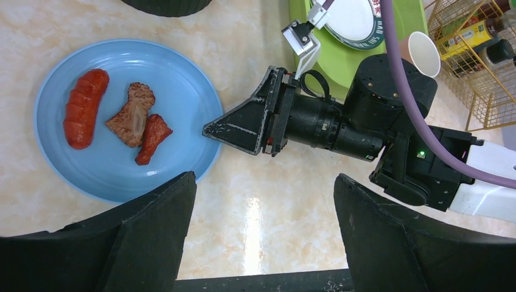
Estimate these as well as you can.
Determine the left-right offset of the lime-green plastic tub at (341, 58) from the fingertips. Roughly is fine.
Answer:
Close to 148 millimeters right.
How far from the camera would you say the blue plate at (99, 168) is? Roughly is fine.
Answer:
Close to 292 millimeters.
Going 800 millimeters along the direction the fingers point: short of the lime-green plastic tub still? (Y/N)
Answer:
N
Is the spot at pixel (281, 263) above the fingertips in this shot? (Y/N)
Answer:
N.
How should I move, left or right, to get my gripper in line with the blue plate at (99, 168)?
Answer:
That's left.
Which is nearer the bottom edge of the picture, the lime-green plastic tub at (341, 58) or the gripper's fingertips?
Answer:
The gripper's fingertips are nearer the bottom of the picture than the lime-green plastic tub at (341, 58).
